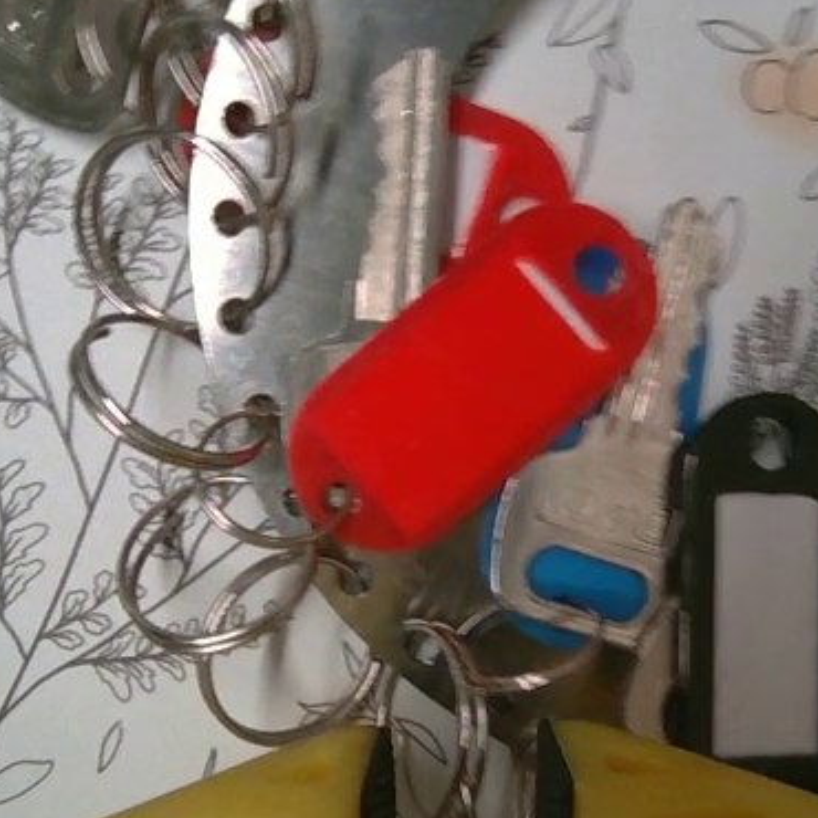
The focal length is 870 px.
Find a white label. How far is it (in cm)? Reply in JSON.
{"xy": [757, 593], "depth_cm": 10.0}
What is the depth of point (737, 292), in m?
0.108
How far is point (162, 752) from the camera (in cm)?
10.7
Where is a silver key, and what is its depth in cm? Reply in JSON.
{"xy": [32, 18], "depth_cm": 10.2}
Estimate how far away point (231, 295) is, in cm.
10.5
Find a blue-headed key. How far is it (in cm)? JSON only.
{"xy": [593, 556], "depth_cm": 10.0}
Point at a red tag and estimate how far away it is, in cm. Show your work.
Position in the image: (472, 379)
Edges: (316, 522), (632, 235)
Apparent size = sqrt((632 - 316)^2 + (522 - 235)^2) = 427 px
Real size: about 4.9 cm
Distance from the camera = focal length * real size / apparent size = 870 * 4.9 / 427 = 10.0 cm
